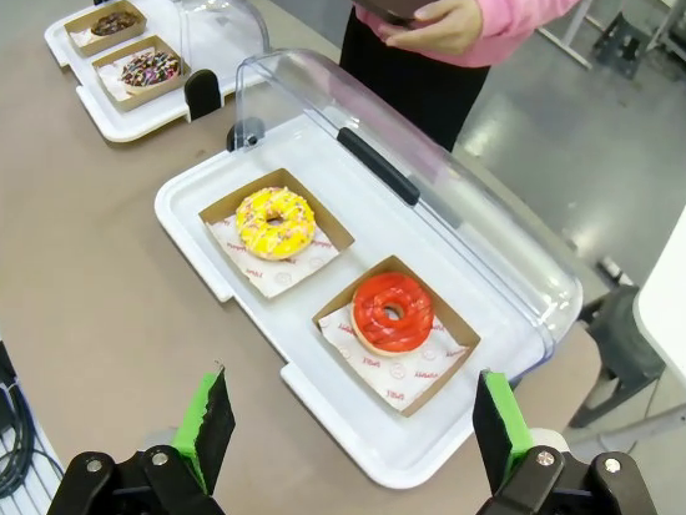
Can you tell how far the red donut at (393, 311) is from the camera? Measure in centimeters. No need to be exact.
About 49 centimetres.

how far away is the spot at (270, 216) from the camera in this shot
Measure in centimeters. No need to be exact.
About 54 centimetres.

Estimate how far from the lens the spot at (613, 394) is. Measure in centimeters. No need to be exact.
About 123 centimetres.

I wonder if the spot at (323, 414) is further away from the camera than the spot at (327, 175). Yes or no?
No.

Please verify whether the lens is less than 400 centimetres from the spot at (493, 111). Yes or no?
Yes.

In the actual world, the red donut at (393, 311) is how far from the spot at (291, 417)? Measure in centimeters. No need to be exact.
About 16 centimetres.

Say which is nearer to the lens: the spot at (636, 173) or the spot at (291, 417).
The spot at (291, 417).

